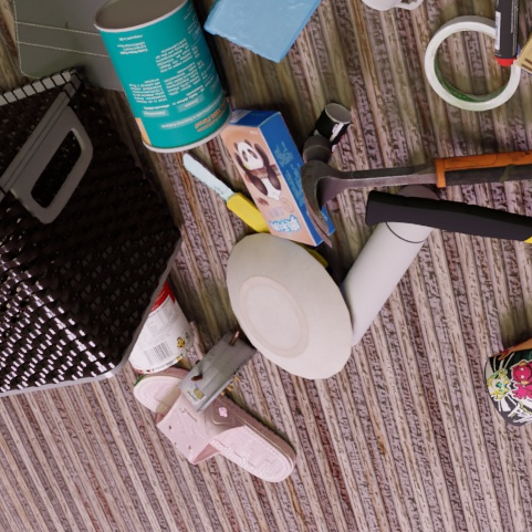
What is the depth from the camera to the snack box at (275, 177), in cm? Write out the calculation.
Edges: (242, 109), (310, 245)
Real size across the line of sight ≈ 16.3 cm
Size in the image = √((310 − 242)² + (245 − 109)²) = 152 px
Focal length ≈ 1010 px
Distance from the camera = focal length × real size ÷ size in the image = 1010 × 16.3 ÷ 152 = 108.3 cm
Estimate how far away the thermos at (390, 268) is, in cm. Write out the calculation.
Edges: (428, 185), (352, 344)
Real size across the line of sight ≈ 19.3 cm
Size in the image = √((428 − 352)² + (344 − 185)²) = 176 px
Distance from the camera = focal length × real size ÷ size in the image = 1010 × 19.3 ÷ 176 = 110.8 cm
